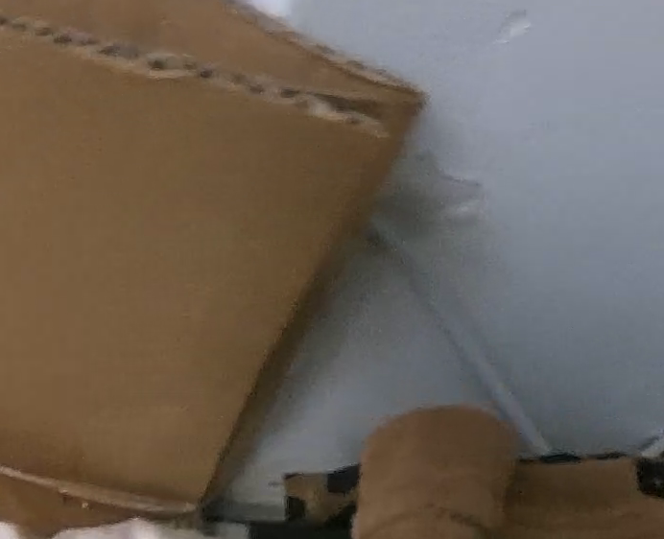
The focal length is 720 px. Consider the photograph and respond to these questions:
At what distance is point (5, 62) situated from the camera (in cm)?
10.7

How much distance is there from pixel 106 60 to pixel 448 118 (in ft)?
0.287

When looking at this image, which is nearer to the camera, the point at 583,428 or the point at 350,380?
the point at 350,380

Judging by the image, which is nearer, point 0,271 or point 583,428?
point 0,271

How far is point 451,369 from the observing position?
230 millimetres

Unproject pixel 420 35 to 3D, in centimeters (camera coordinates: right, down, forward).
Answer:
(1.8, -5.3, 15.1)

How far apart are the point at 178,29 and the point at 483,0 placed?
0.209ft

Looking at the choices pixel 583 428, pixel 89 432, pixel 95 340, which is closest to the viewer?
pixel 95 340

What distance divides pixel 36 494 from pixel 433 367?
15.8cm

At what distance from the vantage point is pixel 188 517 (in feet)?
0.828

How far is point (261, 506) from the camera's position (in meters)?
0.260

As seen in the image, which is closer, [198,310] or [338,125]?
[338,125]

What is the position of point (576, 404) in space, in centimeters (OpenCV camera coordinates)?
(9.5, 5.1, 26.1)

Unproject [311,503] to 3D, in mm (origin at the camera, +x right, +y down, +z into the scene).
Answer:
(-7, 68, 201)

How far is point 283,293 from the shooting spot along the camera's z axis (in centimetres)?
15.1

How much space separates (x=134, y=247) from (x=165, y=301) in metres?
0.019

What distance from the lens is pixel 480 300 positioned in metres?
0.214

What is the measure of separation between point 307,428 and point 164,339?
7.9 cm

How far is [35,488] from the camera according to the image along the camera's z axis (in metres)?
0.248

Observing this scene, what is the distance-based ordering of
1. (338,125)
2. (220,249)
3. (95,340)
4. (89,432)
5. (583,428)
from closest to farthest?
(338,125) < (220,249) < (95,340) < (89,432) < (583,428)

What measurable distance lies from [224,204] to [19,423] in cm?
13.6

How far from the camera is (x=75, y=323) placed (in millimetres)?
172

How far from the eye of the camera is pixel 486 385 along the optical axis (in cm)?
23.6
